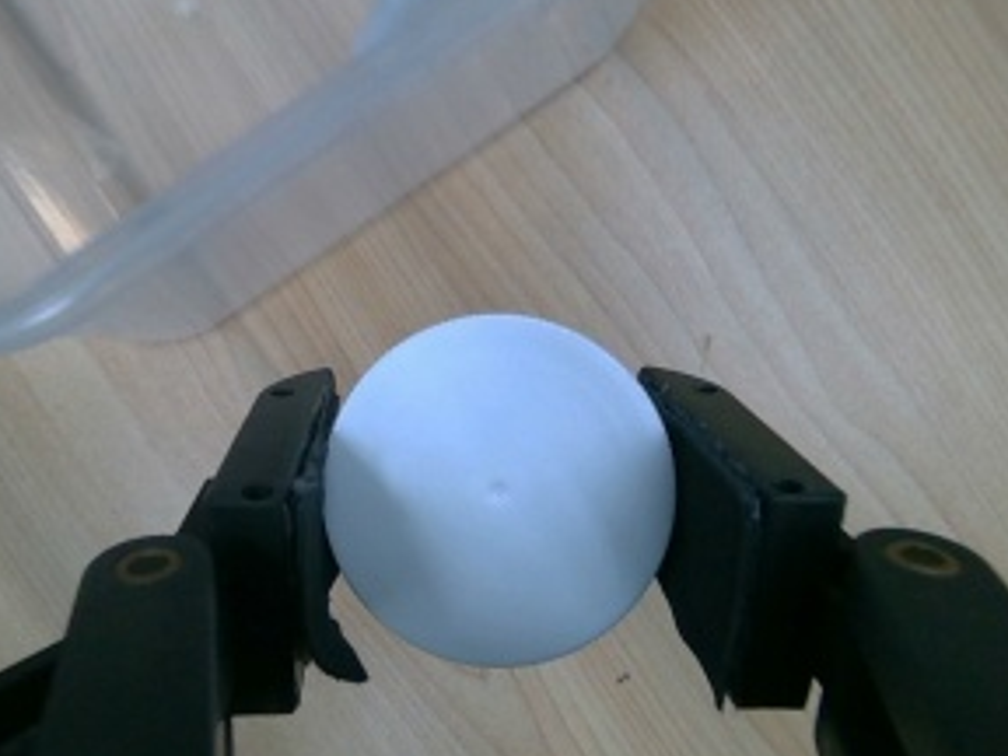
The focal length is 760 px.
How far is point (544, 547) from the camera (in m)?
0.079
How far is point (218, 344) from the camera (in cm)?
20.2
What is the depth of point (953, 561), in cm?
6.5
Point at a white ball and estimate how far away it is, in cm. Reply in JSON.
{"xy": [498, 463], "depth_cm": 8.0}
